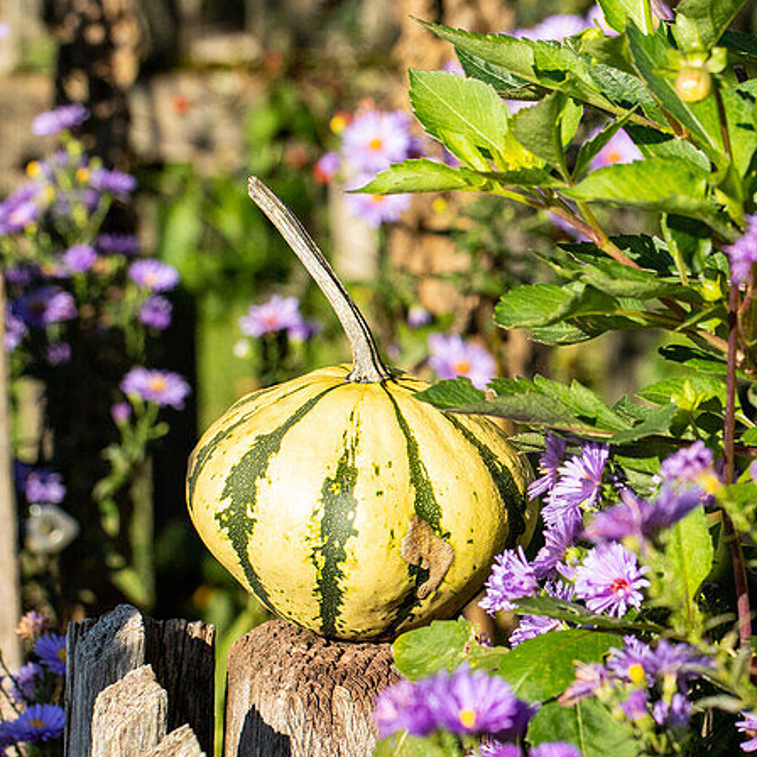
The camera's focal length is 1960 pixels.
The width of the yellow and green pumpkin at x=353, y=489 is 9.3 cm.
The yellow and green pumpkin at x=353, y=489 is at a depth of 67.9 cm.
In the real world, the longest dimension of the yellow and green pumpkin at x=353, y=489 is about 16.6 cm.
